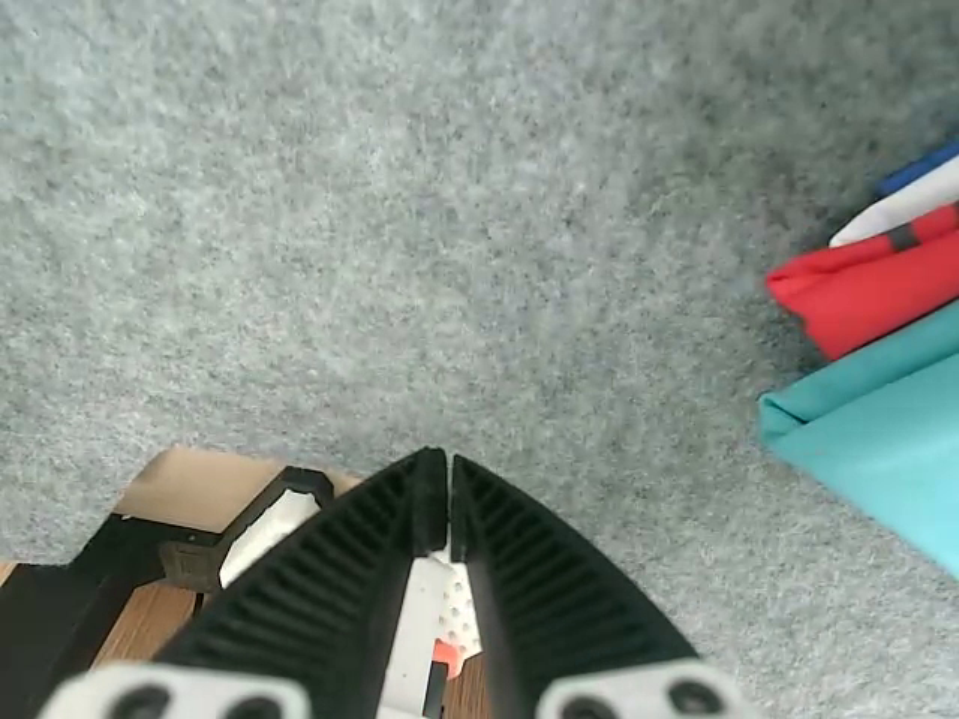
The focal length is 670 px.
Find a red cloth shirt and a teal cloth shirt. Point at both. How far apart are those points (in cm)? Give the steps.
Red cloth shirt: pixel (857, 291), depth ≈ 13.7 cm
Teal cloth shirt: pixel (871, 423), depth ≈ 14.2 cm
Offset in the image plane ≈ 2.8 cm
Depth offset = 14.2 - 13.7 = 0.5 cm
Distance = sqrt(offset in the image plane^2 + depth offset^2) = sqrt(2.8^2 + 0.5^2) = 2.8 cm
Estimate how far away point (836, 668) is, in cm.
24.1
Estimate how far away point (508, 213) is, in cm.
15.9
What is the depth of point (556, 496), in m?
0.198
